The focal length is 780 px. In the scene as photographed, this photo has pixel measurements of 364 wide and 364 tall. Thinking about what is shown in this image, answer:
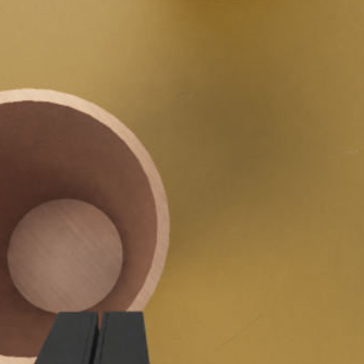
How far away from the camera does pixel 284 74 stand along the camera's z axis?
0.311 m

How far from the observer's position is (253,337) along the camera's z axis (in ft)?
0.960

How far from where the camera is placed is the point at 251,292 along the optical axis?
0.295m

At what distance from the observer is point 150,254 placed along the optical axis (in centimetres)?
19.9

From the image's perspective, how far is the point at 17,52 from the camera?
12.04 inches

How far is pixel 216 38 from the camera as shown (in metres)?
0.311

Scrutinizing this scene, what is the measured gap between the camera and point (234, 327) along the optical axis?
293 mm

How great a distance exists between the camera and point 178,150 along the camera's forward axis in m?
0.303

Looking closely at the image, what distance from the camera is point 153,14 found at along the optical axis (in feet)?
1.022
